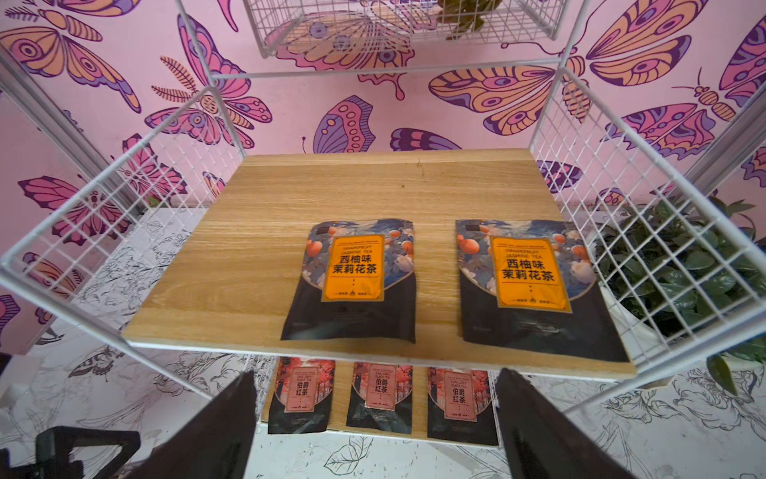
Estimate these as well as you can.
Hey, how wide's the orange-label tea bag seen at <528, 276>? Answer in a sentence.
Measured across, the orange-label tea bag seen at <528, 276> comes to 38 mm.
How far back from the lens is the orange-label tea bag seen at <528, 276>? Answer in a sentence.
Seen from the camera, the orange-label tea bag seen at <528, 276> lies at a depth of 166 mm.
